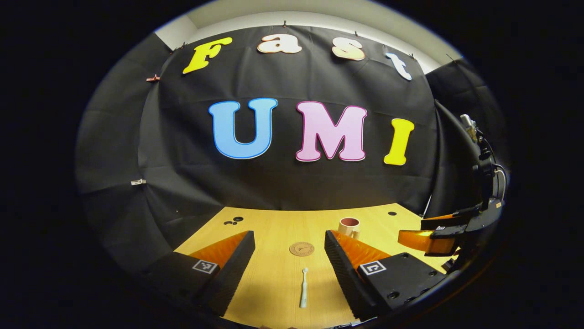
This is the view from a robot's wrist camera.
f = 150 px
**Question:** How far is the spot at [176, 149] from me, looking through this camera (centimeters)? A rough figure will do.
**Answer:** It's roughly 57 cm from the lens.

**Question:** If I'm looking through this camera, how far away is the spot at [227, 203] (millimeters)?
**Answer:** The spot at [227, 203] sits about 703 mm away.

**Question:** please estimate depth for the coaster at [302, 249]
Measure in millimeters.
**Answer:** Around 424 mm.

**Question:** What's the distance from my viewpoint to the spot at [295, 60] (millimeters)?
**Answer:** 542 mm.

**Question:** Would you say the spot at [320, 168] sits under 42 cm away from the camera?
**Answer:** No.

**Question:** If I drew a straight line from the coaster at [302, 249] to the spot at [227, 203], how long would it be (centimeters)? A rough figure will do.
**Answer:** Estimated: 48 cm.

